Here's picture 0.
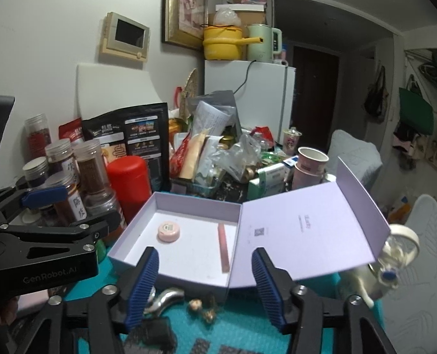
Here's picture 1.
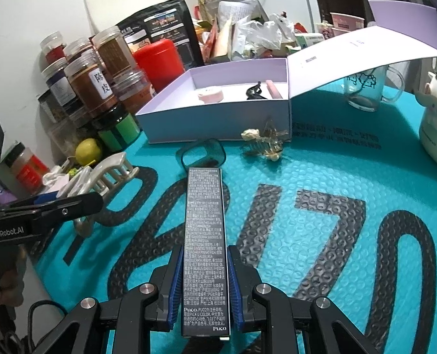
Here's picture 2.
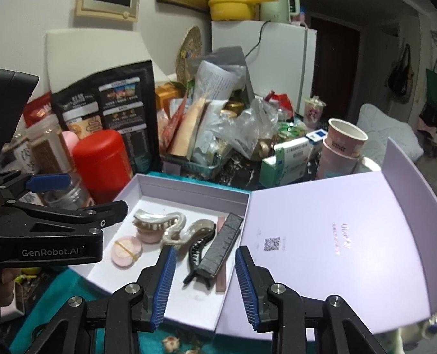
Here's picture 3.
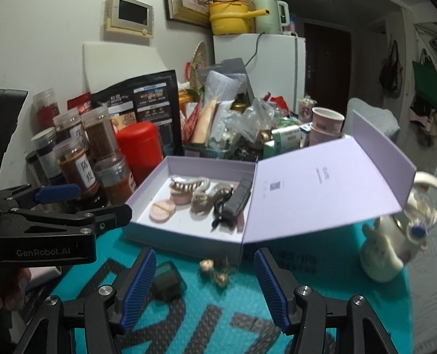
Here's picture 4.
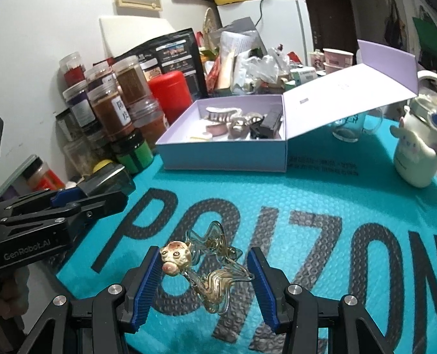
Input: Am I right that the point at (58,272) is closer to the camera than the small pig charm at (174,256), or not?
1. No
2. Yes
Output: 1
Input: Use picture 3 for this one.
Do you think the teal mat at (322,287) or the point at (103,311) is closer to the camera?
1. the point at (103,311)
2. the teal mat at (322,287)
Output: 1
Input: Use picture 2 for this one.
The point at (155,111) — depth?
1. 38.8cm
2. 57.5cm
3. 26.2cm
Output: 1
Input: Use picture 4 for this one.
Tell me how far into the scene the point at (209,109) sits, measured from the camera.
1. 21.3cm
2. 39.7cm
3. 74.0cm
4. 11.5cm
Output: 2
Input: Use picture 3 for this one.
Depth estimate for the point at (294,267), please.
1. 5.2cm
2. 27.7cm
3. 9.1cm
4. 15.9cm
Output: 2
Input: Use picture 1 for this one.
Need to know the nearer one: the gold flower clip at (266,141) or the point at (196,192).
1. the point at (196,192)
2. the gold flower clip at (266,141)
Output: 1
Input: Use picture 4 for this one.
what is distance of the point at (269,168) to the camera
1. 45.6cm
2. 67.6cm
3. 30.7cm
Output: 3
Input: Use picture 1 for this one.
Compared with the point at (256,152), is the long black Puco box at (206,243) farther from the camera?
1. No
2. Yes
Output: 1
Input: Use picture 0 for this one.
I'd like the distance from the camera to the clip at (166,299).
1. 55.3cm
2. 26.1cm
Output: 2
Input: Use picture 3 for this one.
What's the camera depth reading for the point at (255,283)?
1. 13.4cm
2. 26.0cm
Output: 2
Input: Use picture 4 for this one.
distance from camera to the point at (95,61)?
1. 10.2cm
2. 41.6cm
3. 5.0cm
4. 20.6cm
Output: 2
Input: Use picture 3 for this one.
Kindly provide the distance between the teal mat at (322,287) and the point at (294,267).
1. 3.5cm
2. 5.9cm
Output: 2
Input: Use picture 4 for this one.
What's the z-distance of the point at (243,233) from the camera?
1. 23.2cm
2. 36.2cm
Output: 1
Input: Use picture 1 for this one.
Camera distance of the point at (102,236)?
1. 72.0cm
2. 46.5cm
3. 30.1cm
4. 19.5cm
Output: 4
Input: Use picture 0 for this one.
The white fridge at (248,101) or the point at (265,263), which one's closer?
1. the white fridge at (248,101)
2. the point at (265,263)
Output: 2
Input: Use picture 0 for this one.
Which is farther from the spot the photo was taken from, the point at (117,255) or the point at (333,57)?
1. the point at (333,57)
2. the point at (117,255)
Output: 1
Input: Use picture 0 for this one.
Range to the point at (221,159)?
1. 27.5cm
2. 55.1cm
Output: 2
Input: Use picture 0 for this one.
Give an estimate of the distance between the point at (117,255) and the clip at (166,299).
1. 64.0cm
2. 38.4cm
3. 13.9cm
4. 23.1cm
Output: 3
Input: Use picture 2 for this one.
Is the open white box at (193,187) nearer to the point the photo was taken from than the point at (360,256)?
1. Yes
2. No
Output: 2
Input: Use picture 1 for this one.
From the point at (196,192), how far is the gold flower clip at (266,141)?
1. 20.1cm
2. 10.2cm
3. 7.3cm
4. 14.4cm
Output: 2
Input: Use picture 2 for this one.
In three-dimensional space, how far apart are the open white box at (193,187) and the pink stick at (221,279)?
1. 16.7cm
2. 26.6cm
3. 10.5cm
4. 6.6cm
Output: 1
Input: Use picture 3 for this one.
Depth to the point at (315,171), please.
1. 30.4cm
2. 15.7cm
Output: 1
